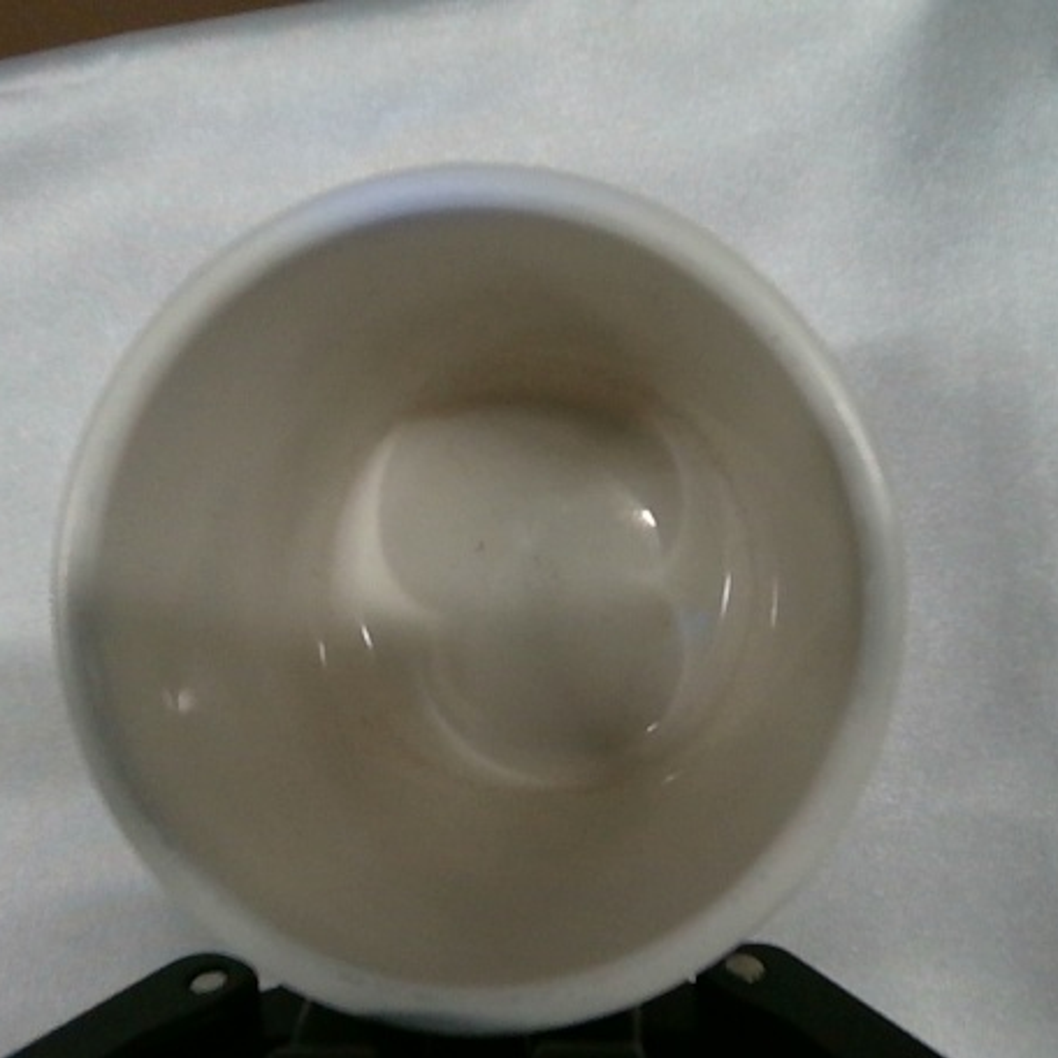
Side to side, the width of the cup is about 10.2 cm.
In this image, the depth of the cup is roughly 16.9 cm.
